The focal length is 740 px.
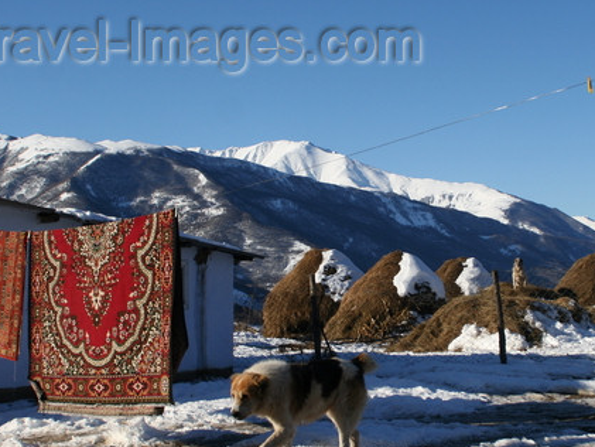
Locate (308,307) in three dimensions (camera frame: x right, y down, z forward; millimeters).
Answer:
(462, 3308, 29183)

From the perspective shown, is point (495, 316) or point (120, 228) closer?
point (120, 228)

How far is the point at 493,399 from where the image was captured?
11.9 metres

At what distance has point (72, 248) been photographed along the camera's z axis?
27.6 feet

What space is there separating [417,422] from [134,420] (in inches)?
139

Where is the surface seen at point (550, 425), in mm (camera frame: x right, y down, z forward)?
(3076, 2458, 8758)

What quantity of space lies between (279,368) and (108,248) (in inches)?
99.6

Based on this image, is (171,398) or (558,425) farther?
(558,425)

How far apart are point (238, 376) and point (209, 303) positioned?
10243mm

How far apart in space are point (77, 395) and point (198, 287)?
8229 millimetres

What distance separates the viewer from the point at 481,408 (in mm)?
10979

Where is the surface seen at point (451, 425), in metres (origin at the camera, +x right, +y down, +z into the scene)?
(1.89, 2.48, 8.94)

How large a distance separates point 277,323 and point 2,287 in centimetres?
2114

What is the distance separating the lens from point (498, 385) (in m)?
13.1

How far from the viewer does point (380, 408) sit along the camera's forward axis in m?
10.4

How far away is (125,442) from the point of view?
8.53 m

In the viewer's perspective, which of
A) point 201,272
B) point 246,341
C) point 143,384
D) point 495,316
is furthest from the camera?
point 246,341

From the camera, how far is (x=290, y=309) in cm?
2938

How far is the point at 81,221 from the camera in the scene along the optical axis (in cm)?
1359

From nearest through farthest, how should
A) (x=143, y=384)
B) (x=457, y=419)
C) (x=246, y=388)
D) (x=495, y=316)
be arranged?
(x=246, y=388) → (x=143, y=384) → (x=457, y=419) → (x=495, y=316)

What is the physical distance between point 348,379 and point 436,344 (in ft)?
53.2

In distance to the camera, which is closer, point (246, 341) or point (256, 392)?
point (256, 392)

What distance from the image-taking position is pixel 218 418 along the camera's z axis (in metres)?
9.93
